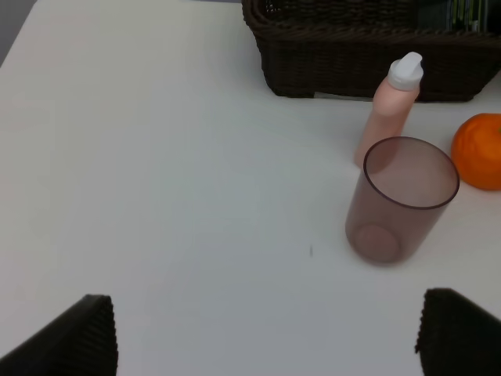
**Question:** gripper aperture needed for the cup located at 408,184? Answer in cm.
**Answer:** Approx. 6.5 cm

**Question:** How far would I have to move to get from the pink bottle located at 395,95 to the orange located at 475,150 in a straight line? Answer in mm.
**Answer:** Approx. 98 mm

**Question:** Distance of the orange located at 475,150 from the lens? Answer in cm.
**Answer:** Approx. 43.5 cm

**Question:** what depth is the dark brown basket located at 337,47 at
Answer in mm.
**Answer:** Approx. 456 mm

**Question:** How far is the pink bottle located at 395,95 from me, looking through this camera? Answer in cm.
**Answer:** Approx. 40.3 cm

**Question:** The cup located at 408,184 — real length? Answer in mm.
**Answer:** Approx. 109 mm

